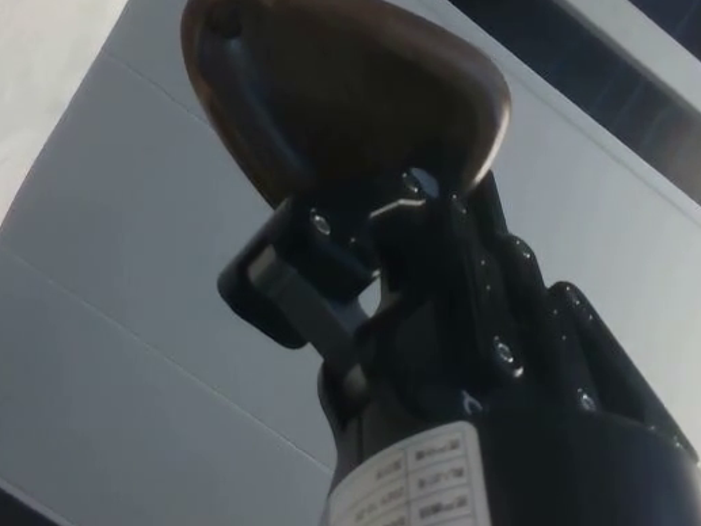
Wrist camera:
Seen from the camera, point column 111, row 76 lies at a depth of 143.1 centimeters.
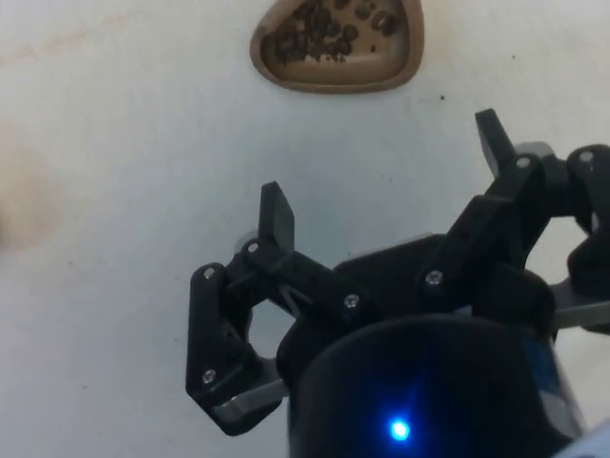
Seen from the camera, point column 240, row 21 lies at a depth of 33.5 centimeters.
